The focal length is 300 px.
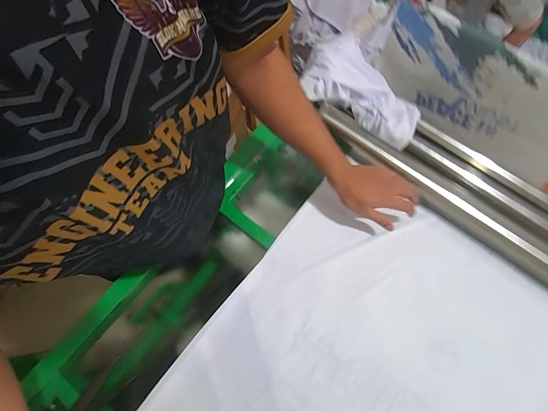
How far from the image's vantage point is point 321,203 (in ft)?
2.157

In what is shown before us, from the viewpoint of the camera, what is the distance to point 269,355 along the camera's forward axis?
0.567m

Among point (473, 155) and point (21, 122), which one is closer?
point (21, 122)

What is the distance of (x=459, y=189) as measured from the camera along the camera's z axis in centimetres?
67.9

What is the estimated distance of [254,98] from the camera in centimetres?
47.9

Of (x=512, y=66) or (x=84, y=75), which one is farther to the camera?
(x=512, y=66)

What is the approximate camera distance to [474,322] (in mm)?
569

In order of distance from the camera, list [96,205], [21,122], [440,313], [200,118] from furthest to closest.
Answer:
[440,313], [200,118], [96,205], [21,122]

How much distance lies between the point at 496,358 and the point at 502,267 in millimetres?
184

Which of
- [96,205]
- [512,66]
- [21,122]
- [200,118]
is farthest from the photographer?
[512,66]

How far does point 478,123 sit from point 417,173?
0.419m

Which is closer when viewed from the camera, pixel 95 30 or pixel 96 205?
pixel 95 30

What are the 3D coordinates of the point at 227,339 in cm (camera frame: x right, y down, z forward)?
(-9.1, 26.3, 57.8)

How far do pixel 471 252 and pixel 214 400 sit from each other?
59.1cm

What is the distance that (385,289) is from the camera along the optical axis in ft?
2.010

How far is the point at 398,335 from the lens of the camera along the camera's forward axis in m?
0.580

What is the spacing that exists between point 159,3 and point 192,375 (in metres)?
0.587

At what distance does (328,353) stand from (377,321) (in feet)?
0.385

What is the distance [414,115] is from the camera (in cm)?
83.5

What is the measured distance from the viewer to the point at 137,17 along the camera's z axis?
19.8 cm

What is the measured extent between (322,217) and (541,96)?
66.1cm

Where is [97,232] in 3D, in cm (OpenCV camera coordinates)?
(-16.9, 2.6, 28.5)

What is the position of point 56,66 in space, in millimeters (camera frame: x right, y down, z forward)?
(-128, -81, 176)
